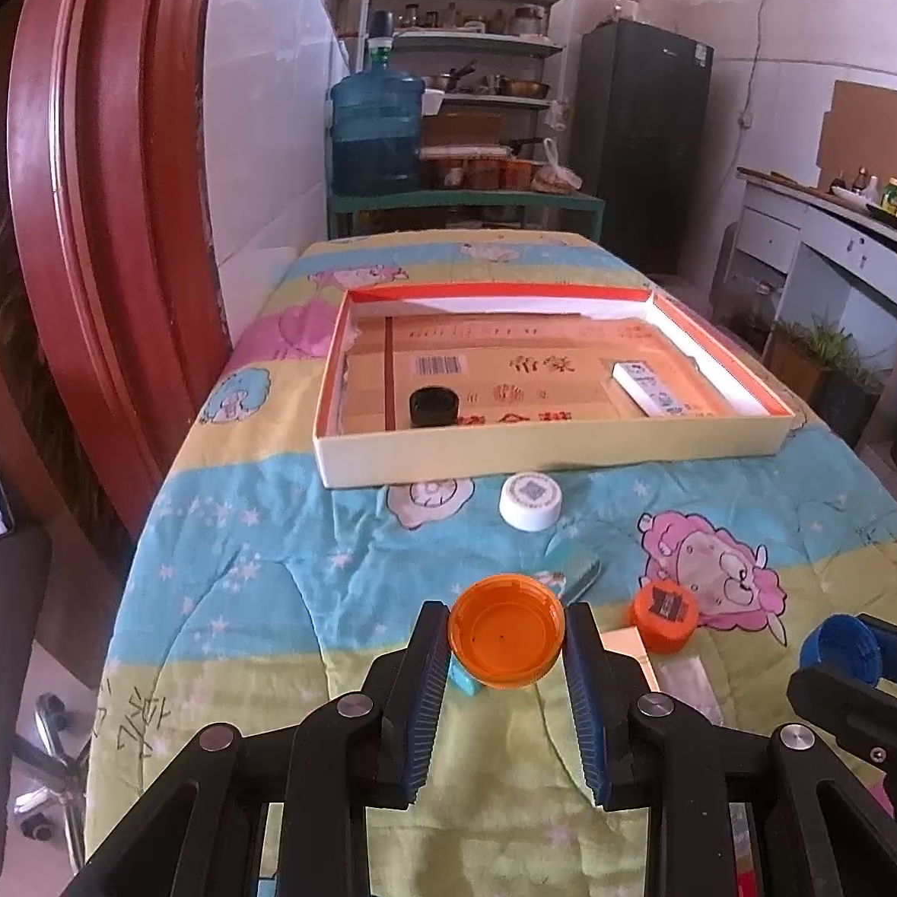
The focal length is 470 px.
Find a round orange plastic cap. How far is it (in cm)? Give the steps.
Position in the image: (507, 631)
Edge pixels: (507, 574), (507, 688)
Span in pixels = 688 - 574 = 114 px
True span ≈ 3.1 cm
Distance from the camera = focal length × true span / span in pixels = 470 × 3.1 / 114 = 12.8 cm
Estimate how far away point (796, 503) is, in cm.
25.9
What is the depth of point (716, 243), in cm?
212.1
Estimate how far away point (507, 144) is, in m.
1.927
